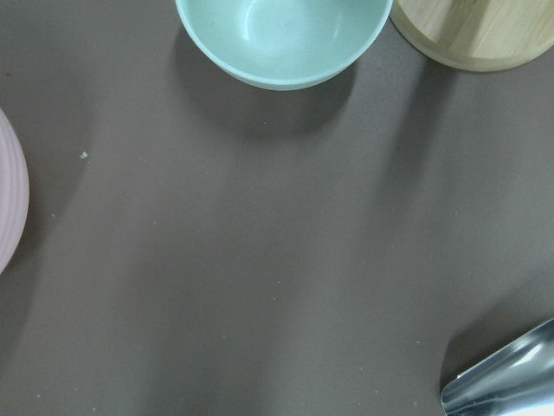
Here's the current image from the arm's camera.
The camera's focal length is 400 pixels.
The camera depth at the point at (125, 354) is 28.5 cm.
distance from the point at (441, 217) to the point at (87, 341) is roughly 26.8 cm
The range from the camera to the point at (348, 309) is 28.5 cm.
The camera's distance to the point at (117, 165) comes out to 29.4 cm.
